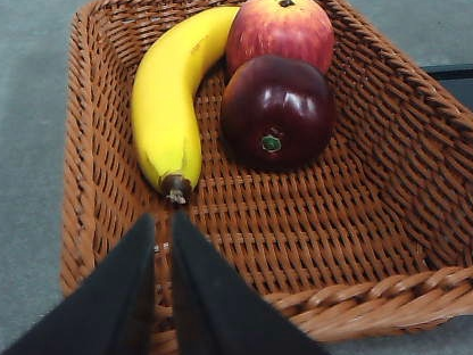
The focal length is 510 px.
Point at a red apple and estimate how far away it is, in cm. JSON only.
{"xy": [280, 30], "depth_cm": 31.6}
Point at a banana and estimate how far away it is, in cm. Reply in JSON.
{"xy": [168, 92], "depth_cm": 29.9}
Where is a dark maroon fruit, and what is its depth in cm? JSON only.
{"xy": [276, 112], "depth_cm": 27.0}
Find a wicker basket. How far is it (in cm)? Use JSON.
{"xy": [405, 173], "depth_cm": 26.5}
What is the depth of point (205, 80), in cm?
38.1
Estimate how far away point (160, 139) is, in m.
0.27
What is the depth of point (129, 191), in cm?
26.0
